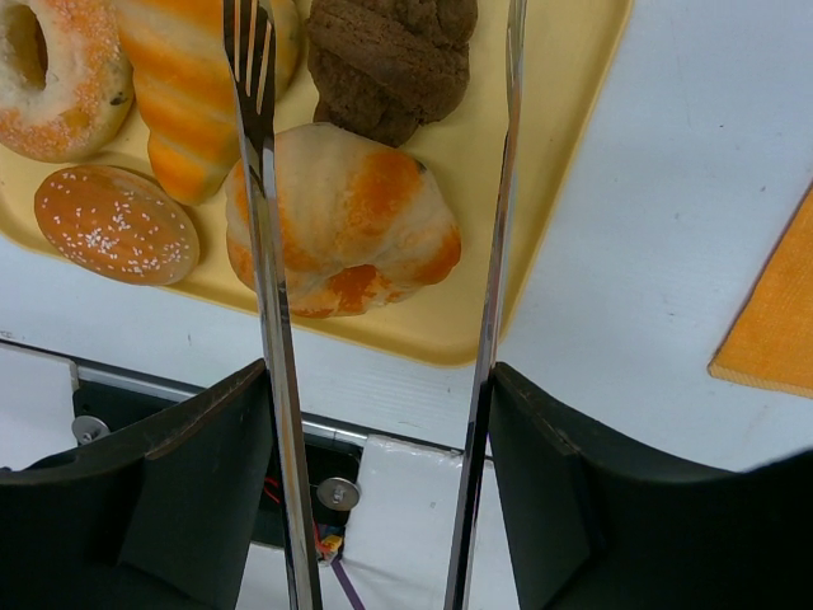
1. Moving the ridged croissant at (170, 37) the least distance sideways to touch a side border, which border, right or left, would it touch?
left
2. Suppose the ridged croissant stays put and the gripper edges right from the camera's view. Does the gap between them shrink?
no
